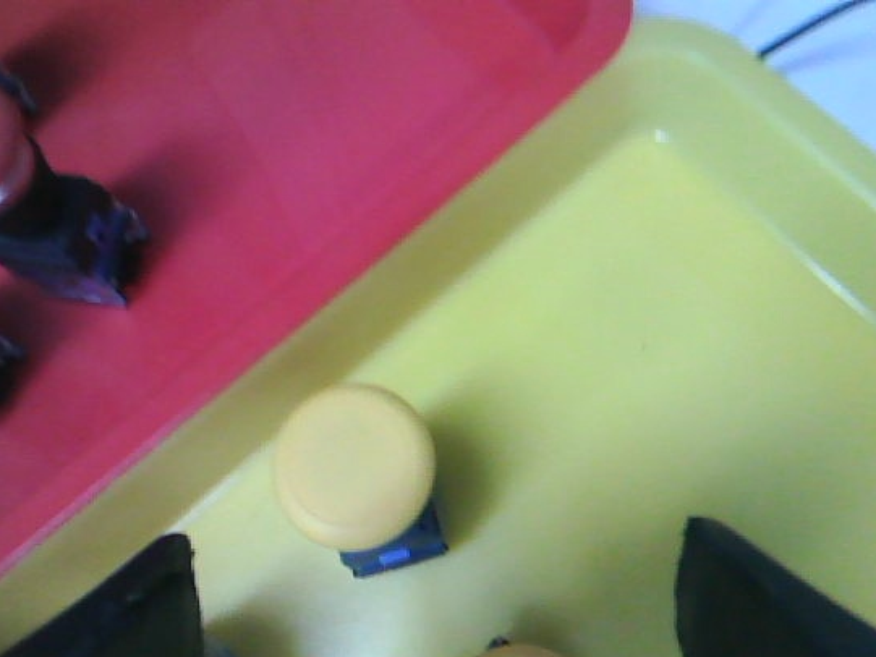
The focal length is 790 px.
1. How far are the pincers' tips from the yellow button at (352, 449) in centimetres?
7.0
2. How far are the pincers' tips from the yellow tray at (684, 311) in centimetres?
17.2
